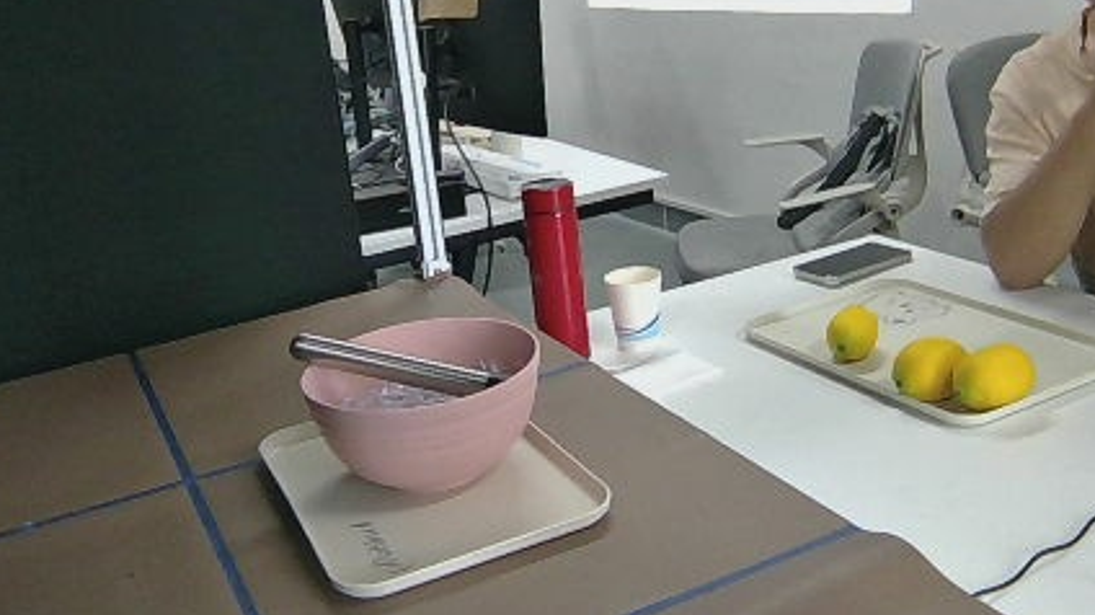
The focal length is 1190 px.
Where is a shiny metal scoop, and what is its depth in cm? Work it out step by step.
Pixel: (445, 378)
Opposite edges: (290, 345), (490, 386)
Apparent size = sqrt((490 - 290)^2 + (386 - 345)^2) = 204 px
Actual size: about 17.2 cm
Depth = focal length * actual size / apparent size = 1190 * 17.2 / 204 = 100.3 cm
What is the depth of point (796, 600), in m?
0.77
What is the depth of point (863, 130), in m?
2.80
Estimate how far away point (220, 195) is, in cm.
146.3
